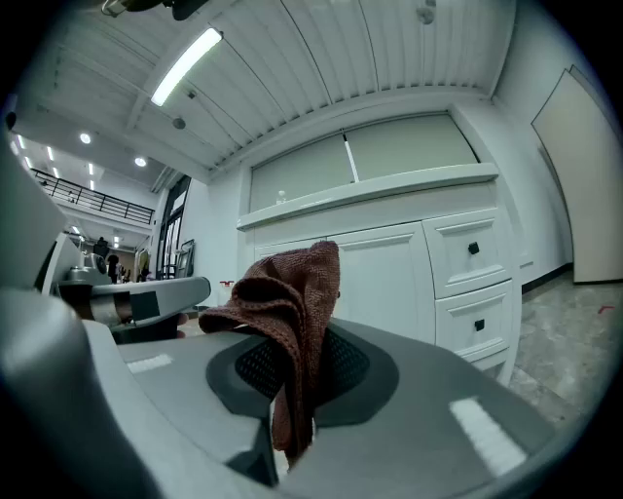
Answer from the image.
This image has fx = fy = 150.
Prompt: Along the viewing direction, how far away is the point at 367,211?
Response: 44 centimeters

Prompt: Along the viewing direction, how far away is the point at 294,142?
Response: 215 centimeters

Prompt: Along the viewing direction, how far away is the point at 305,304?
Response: 9 centimeters

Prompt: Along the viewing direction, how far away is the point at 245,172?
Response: 246 centimeters

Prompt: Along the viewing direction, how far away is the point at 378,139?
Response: 167 centimeters

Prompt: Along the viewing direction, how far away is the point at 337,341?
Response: 8 centimeters

